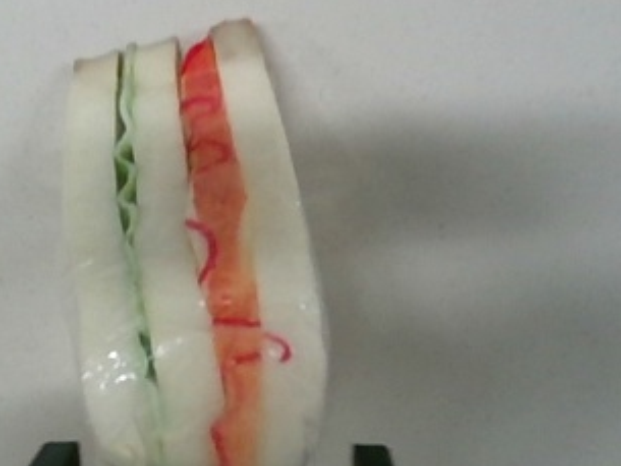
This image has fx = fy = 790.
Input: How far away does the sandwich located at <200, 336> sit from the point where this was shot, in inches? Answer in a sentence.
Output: The sandwich located at <200, 336> is at a depth of 5.7 in.
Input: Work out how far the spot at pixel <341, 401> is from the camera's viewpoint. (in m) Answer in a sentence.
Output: From the viewpoint of this photo, the spot at pixel <341, 401> is 0.226 m away.
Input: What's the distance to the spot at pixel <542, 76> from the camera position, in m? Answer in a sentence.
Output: The camera is separated from the spot at pixel <542, 76> by 0.207 m.
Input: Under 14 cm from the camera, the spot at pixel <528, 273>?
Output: no
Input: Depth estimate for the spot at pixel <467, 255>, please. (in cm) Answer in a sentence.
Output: The distance between the lens and the spot at pixel <467, 255> is 21.8 cm.
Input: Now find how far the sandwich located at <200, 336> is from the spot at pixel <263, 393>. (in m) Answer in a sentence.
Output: Going straight from the spot at pixel <263, 393> to the sandwich located at <200, 336> covers 0.016 m.
